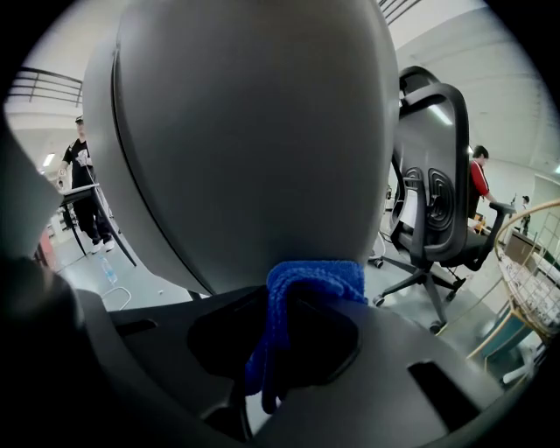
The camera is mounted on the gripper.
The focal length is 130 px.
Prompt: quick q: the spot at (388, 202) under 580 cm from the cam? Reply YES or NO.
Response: YES

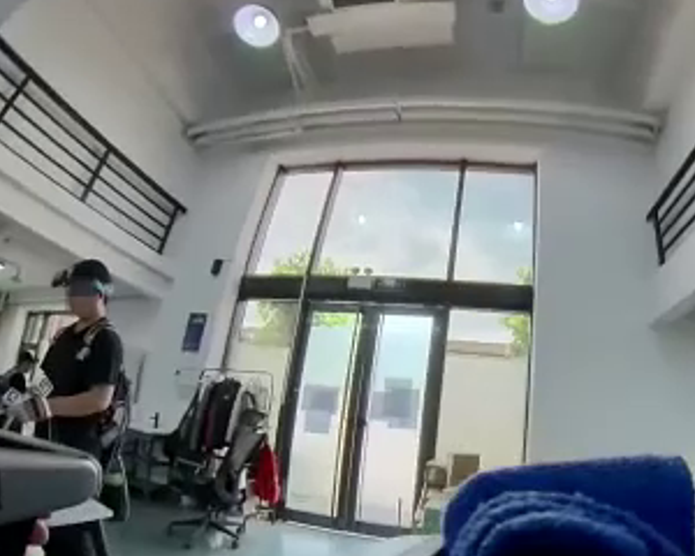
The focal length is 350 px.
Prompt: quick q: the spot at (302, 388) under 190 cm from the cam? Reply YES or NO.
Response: NO

